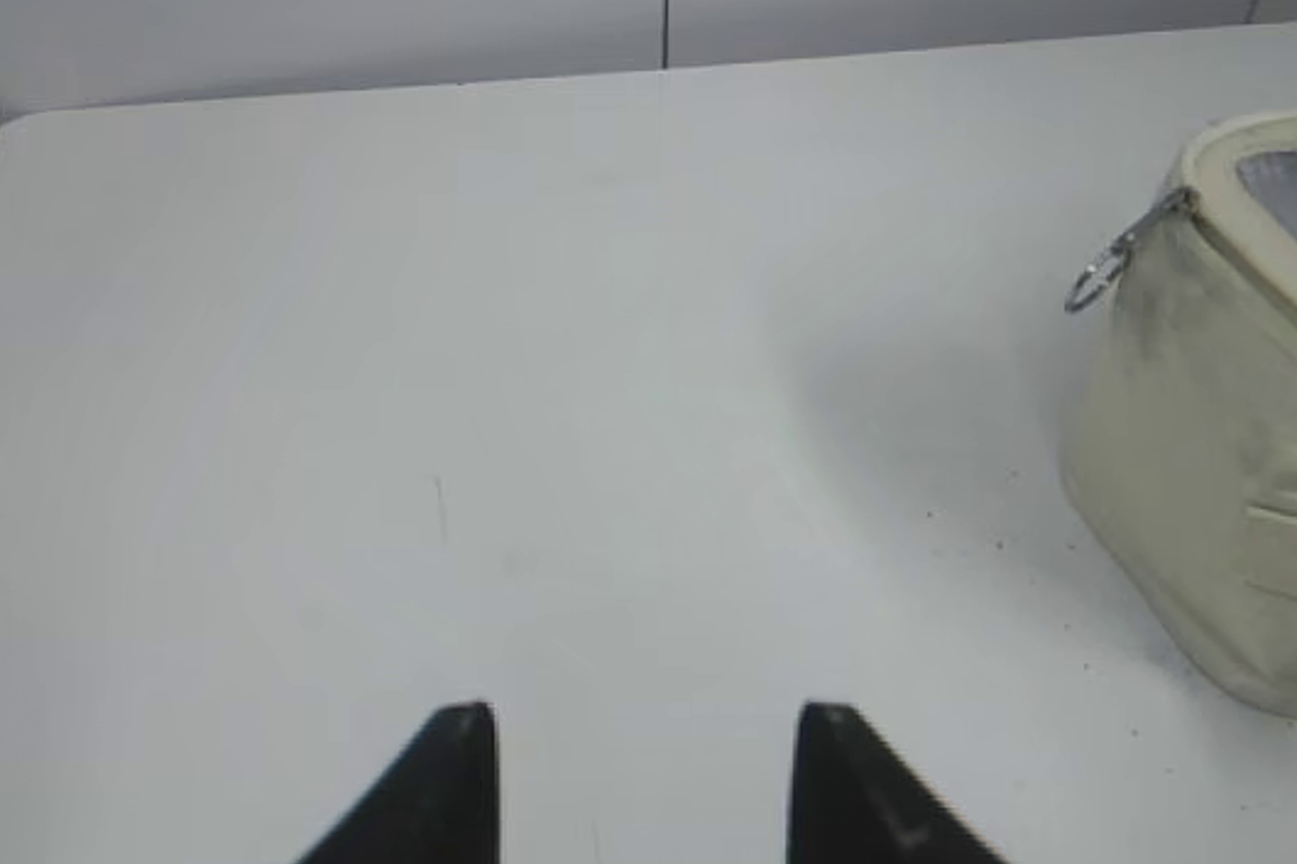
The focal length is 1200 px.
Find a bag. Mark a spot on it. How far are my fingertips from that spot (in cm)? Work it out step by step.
Where the fingertips would meet: pixel (637, 783), depth ≈ 12.0 cm
Bag: pixel (1251, 412), depth ≈ 34.7 cm
Forward = object depth − fingertip depth = 34.7 − 12.0 = 22.7 cm
Right of the fingertips ≈ 18.0 cm
Down from the fingertips ≈ -4.7 cm
Total distance = √(forward² + right² + down²) = √(22.7² + 18.0² + (-4.7)²) = 29.3 cm
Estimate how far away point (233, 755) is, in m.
0.395
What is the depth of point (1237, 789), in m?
0.385
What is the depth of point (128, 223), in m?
0.596
